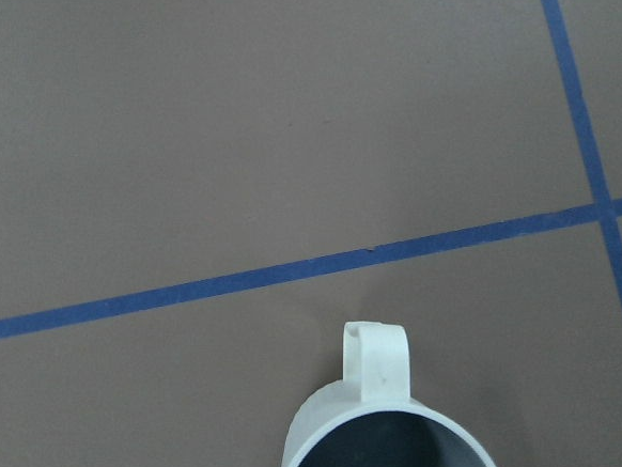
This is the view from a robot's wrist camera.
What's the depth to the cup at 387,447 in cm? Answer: 25.2 cm.
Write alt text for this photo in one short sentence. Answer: A white mug, partly cut off by the bottom of the frame, on a grey-brown surface crossed by blue lines.
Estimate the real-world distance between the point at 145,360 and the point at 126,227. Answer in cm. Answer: 7.3 cm.
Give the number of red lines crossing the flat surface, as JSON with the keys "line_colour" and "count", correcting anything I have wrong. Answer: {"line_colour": "blue", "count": 2}
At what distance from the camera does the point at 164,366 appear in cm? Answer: 26.2 cm.
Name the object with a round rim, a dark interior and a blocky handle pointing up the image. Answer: A mug
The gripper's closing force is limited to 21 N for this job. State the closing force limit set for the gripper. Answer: The closing force limit is 21 N.
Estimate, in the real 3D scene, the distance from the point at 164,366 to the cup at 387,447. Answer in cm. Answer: 12.4 cm.
